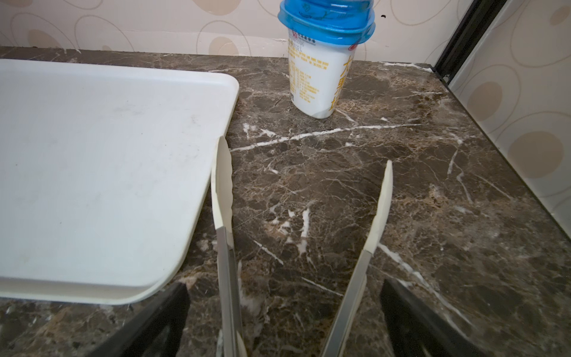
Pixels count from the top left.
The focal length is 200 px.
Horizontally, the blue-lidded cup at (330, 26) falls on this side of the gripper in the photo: right
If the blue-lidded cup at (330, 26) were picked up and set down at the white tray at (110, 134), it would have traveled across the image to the left.
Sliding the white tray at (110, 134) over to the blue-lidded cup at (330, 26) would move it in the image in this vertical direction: up.
